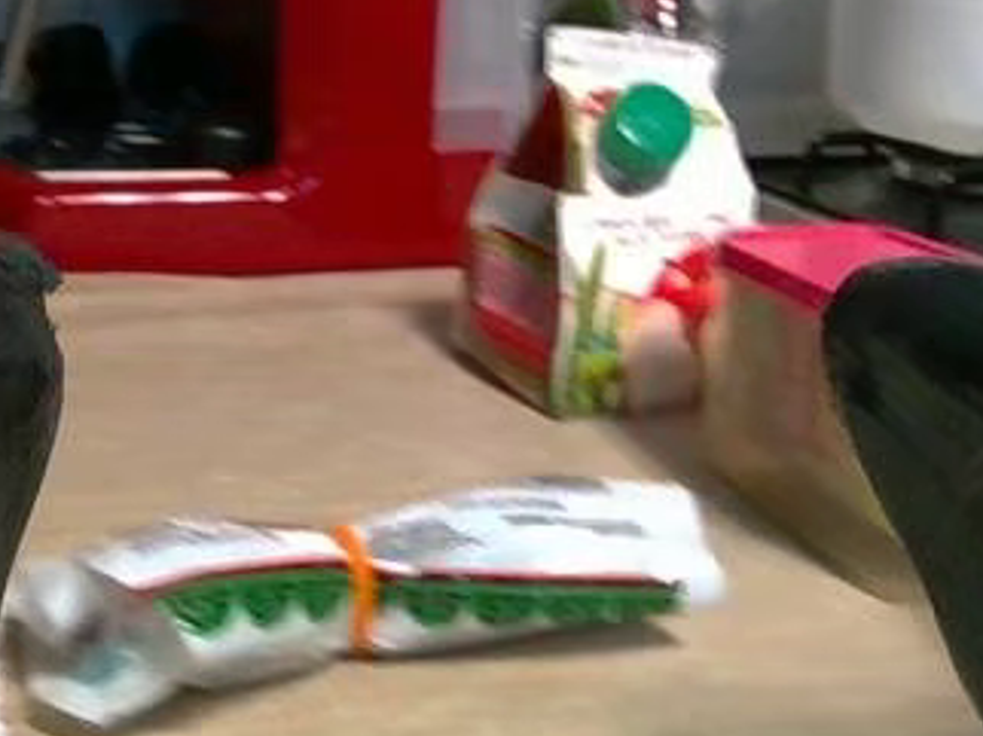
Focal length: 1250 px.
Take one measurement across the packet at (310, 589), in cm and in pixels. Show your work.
Physical size ≈ 13.7 cm
Edges: (30, 647), (694, 510)
Apparent size = √((694 − 30)² + (647 − 510)²) = 678 px
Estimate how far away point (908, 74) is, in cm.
63.4
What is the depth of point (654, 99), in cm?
38.6
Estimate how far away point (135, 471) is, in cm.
33.2
